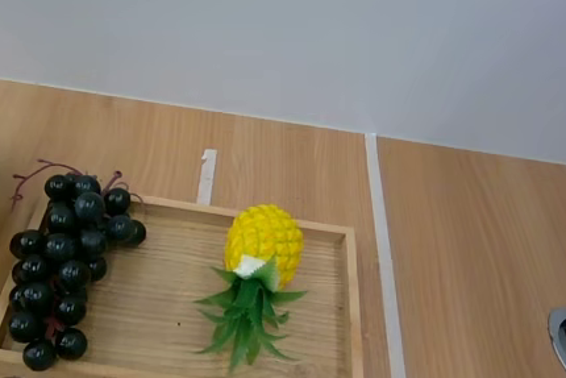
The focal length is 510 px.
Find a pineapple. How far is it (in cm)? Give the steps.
Pixel: (265, 239)
Edge pixels: (236, 366), (269, 204)
Apparent size = √((269 - 236)² + (366 - 204)²) = 165 px
Actual size ≈ 12.1 cm
Distance from the camera = focal length · actual size / apparent size = 510 · 12.1 / 165 = 37.4 cm
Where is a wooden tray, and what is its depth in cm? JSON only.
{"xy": [145, 328], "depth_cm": 37.2}
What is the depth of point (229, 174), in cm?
48.0
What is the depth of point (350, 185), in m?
0.491
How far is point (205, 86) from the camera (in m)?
0.507
